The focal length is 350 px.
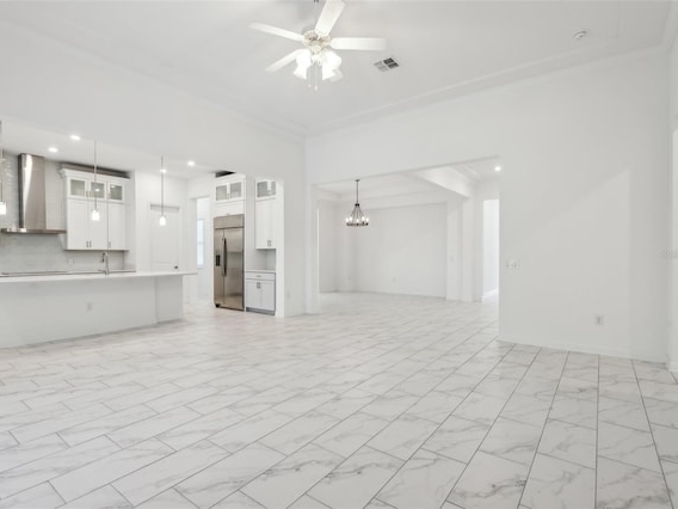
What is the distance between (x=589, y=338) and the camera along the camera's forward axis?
4.49 metres

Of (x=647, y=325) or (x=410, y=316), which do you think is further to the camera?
(x=410, y=316)

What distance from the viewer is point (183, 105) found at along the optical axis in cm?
494

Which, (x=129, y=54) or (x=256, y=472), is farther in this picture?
(x=129, y=54)

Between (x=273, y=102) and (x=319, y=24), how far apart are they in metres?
2.46

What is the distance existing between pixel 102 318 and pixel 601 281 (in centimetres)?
695

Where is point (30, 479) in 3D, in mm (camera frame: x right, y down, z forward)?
(-1674, 1220, 1827)

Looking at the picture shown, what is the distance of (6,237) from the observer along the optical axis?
260 inches

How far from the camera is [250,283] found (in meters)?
7.58

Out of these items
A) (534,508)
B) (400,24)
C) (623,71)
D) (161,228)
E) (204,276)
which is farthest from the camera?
(204,276)

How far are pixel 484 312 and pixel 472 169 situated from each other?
11.0ft

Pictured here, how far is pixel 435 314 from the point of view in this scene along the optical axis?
730 cm

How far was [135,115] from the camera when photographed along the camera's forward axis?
4389mm

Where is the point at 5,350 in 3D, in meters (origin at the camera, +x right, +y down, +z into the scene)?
(-4.31, 1.24, 4.34)

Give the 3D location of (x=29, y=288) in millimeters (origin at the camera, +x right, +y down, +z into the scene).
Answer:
(-4244, 467, 4613)

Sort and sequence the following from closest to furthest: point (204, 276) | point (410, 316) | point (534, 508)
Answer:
point (534, 508), point (410, 316), point (204, 276)

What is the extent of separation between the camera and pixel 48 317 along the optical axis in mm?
4757

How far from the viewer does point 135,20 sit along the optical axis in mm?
3449

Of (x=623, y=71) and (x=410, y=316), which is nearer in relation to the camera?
(x=623, y=71)

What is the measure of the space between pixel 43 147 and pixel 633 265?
9.43 meters

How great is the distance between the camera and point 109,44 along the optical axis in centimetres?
380

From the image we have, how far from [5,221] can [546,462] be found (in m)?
9.11

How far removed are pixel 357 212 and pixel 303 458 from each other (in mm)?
9560
